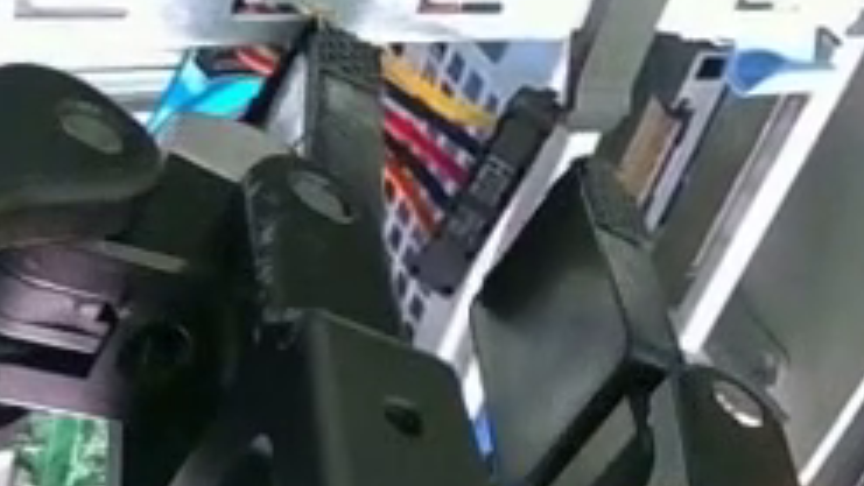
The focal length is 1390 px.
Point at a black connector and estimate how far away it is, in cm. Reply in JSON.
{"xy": [533, 113], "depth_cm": 15.6}
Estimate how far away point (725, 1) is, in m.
0.174
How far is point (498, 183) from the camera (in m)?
0.159
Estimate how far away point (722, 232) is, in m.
0.238
